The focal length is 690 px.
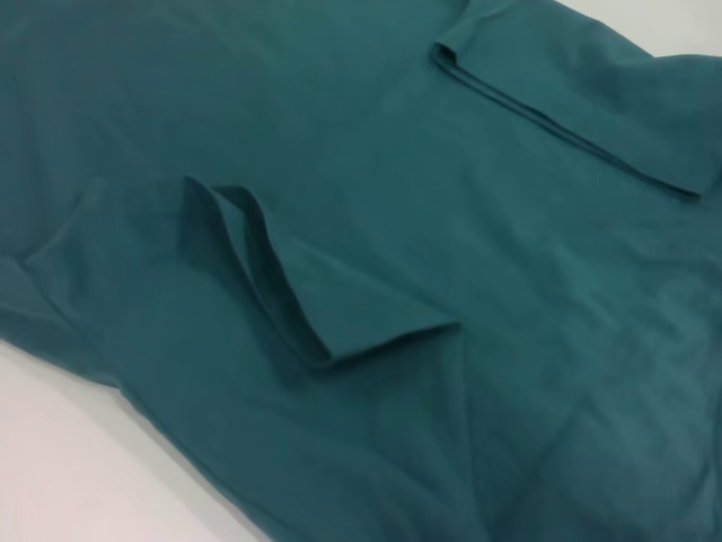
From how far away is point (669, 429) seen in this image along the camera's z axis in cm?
29.0

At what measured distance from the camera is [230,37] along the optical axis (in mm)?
439

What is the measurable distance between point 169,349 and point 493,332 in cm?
14.5

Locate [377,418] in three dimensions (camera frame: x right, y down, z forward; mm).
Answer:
(10, 60, 286)

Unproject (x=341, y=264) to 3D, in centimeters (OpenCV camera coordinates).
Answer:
(-0.6, -0.5, 33.3)

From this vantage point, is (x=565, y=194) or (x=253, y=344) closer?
(x=253, y=344)

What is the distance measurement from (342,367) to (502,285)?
0.092 meters

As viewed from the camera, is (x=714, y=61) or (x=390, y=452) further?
(x=714, y=61)

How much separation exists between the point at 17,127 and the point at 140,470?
0.214m

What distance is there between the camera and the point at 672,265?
0.351 metres

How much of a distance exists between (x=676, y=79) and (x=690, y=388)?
8.27 inches

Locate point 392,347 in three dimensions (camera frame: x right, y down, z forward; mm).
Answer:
(17, 32, 307)

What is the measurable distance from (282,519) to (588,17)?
400 mm

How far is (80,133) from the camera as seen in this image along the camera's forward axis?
376mm

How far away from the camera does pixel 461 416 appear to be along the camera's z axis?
29.0cm

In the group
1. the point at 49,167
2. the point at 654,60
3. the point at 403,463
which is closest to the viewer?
the point at 403,463

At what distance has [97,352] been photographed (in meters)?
0.289

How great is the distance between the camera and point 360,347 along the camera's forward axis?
0.305 meters

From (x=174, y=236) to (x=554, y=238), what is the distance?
0.192m

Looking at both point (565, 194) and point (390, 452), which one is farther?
point (565, 194)

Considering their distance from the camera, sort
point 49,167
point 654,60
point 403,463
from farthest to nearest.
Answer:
point 654,60
point 49,167
point 403,463

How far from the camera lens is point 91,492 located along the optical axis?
0.859ft

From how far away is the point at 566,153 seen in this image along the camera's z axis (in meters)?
0.395
